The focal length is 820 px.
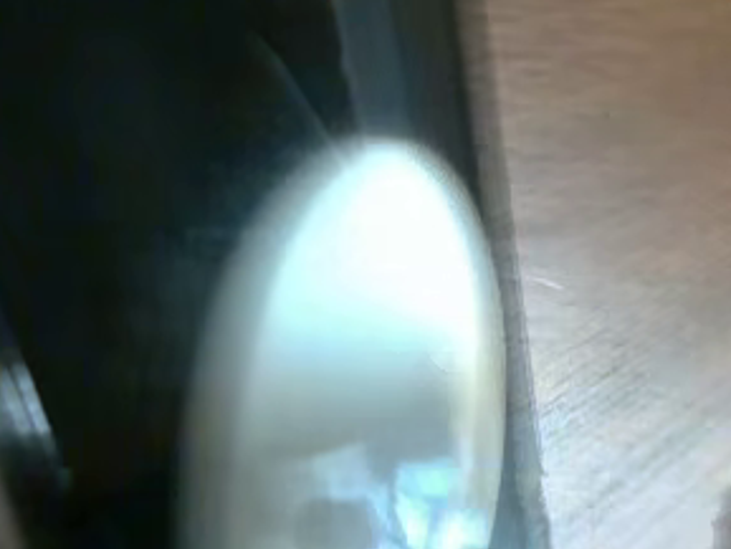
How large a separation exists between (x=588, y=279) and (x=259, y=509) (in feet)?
0.23

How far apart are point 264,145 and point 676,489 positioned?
126 mm

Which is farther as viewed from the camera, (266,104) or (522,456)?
(522,456)

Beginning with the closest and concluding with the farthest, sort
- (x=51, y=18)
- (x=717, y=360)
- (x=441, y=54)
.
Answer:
(x=51, y=18) < (x=441, y=54) < (x=717, y=360)

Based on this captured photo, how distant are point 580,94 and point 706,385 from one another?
0.07 m

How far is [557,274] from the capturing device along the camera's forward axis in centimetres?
12.7

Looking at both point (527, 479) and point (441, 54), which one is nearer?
point (441, 54)

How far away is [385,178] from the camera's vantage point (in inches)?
3.38

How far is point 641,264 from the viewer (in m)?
0.14

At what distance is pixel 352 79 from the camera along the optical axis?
0.08m

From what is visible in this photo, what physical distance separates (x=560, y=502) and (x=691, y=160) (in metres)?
0.07

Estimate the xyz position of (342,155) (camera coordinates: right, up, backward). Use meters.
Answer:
(-0.002, 0.012, -0.081)

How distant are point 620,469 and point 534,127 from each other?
0.07m

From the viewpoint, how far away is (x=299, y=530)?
0.289 feet

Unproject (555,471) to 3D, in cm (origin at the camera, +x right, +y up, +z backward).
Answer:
(3.2, -3.3, -13.7)

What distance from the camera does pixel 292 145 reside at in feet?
0.25

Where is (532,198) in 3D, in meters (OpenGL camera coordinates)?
(0.025, 0.011, -0.121)

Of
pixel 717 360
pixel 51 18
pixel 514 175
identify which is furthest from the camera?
pixel 717 360

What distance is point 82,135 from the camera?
66mm

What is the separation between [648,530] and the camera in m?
0.16

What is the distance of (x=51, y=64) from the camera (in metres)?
0.06

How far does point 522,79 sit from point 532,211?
2.0 centimetres

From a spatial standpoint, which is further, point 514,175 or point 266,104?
point 514,175
